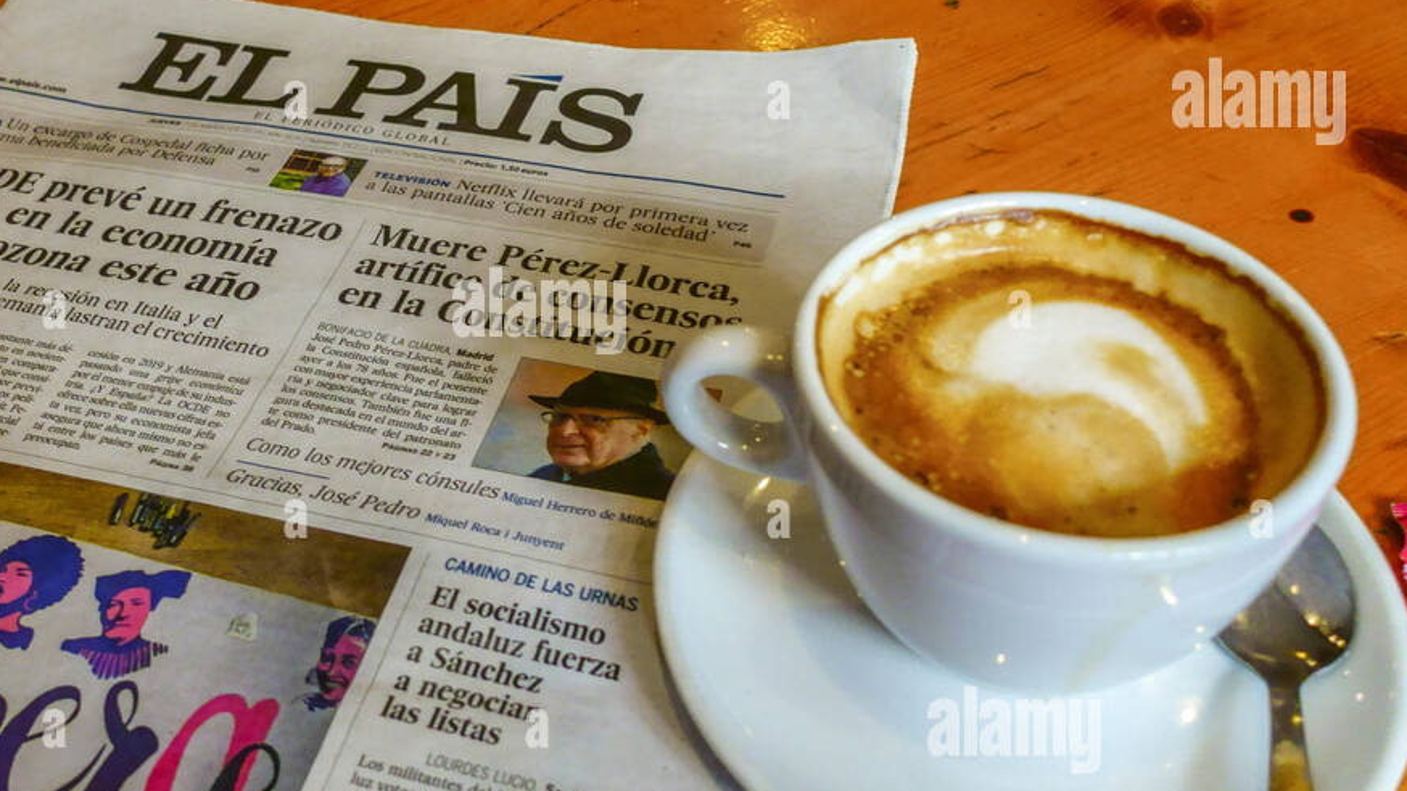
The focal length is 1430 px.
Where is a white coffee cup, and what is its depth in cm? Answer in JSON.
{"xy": [990, 558], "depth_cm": 24.6}
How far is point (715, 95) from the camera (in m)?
0.428
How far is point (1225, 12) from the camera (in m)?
0.435
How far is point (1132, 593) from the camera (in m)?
0.244
